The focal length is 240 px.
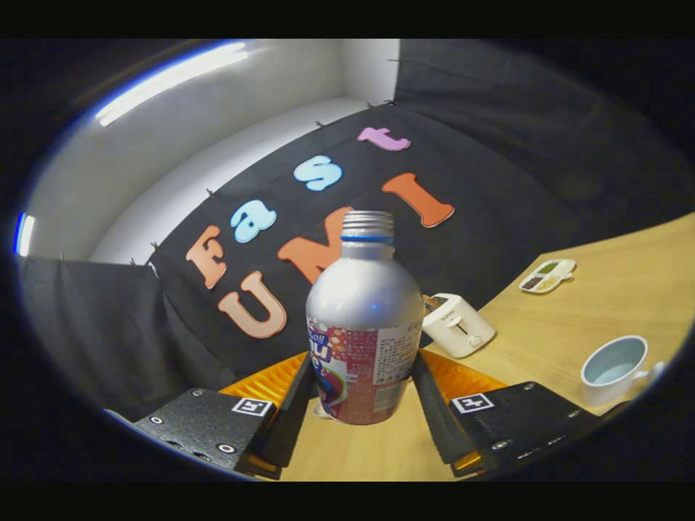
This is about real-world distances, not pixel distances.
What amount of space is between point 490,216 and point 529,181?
0.297 metres

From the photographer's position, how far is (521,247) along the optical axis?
2.501 ft

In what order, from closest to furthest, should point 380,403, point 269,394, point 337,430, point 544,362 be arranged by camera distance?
point 269,394 → point 380,403 → point 544,362 → point 337,430

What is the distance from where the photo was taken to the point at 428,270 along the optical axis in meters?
0.841

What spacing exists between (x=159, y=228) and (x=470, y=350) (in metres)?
1.954

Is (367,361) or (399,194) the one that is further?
(399,194)

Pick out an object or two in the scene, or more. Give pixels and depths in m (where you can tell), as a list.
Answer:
- bottle (365, 325): 0.096 m
- cup (615, 370)

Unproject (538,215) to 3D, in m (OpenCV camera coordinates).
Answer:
(0.792, -0.229, 0.737)

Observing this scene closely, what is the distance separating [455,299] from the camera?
51.4cm

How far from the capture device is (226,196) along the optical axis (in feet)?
3.518

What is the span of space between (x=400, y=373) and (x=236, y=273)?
1.036 metres

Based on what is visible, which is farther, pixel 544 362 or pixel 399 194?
pixel 399 194

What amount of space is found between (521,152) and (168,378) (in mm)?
1869

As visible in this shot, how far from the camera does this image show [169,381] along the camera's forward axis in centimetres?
68.3

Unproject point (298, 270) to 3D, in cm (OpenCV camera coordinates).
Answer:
(-19.6, 4.4, 93.7)

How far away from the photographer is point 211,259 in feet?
3.395

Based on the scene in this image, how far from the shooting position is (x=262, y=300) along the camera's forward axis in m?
0.954

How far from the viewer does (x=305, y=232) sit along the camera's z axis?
947 millimetres
